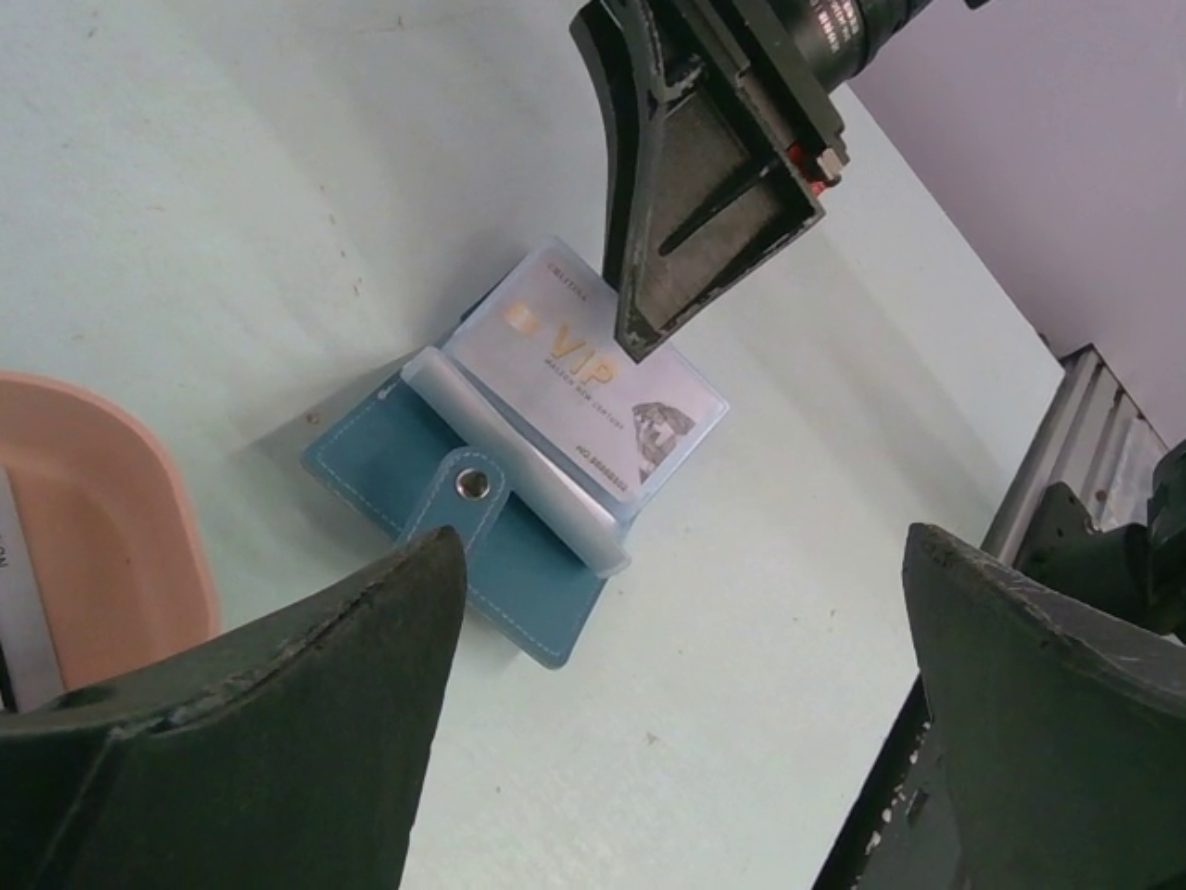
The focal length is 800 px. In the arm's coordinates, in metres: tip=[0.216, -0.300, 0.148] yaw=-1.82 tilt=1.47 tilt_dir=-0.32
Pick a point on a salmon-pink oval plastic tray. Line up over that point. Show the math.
Salmon-pink oval plastic tray: pixel (128, 594)
Where the gripper would land: (424, 703)
Offset right in the image: about -0.085 m
Offset up in the image: about 0.014 m
Image right, in the arm's axes = (cos(yaw), sin(yaw)) = (cos(-1.82), sin(-1.82)) = (-0.247, -0.969)
Image up, in the arm's axes = (-sin(yaw), cos(yaw)) = (0.969, -0.247)
Move = offset right * image right + offset up * image up = -0.085 * (-0.247, -0.969) + 0.014 * (0.969, -0.247) = (0.035, 0.079) m
Target = tip + move = (0.216, -0.300) + (0.035, 0.079) = (0.251, -0.221) m
Length of the move = sqrt(0.035^2 + 0.079^2) = 0.086 m
Lined up to begin with (within 0.02 m)? 0.086 >= 0.02, so no
